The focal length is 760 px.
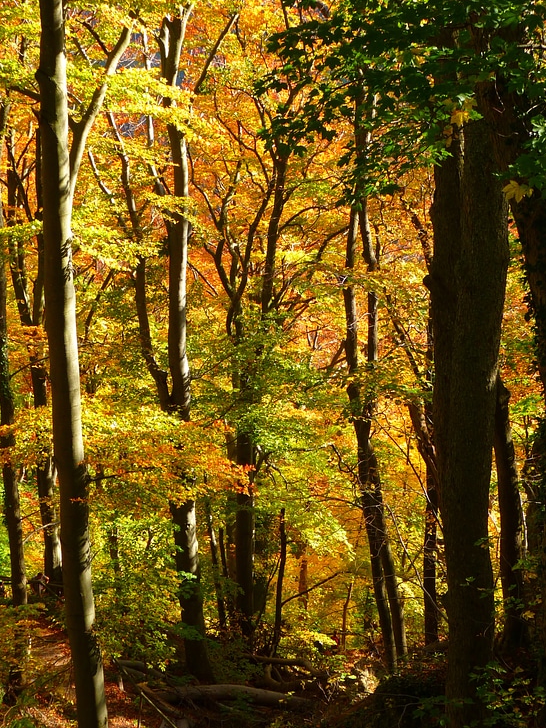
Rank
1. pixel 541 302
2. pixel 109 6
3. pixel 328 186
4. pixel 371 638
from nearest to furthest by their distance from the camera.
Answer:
pixel 541 302 → pixel 109 6 → pixel 328 186 → pixel 371 638

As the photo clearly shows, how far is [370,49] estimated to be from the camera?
404 centimetres

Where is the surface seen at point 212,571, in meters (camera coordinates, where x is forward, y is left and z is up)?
(15.17, 1.23, -4.21)

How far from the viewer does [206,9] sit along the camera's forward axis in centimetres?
1320

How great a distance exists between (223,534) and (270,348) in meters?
9.52

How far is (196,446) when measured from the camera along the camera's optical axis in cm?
946

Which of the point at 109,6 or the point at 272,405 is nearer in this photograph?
the point at 109,6

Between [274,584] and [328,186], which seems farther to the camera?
[274,584]

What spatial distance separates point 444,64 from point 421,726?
19.8 ft

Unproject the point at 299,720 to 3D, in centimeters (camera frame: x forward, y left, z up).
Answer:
(1162, -41, -556)

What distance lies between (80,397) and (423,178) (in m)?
6.24

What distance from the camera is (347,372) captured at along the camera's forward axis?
469 inches

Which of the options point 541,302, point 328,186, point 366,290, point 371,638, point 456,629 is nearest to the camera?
point 541,302

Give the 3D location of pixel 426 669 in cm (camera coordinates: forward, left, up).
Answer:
(785, -160, -319)

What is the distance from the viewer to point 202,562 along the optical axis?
1690 centimetres

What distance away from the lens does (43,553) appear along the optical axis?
18736mm

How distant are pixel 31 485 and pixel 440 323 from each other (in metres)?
16.4

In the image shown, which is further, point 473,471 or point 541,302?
point 473,471

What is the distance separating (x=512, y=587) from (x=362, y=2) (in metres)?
4.66

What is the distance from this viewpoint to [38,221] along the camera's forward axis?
33.2 feet

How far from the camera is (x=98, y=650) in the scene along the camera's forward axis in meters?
8.32

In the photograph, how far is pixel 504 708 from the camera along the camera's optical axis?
5.68 metres

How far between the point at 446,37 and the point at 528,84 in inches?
122
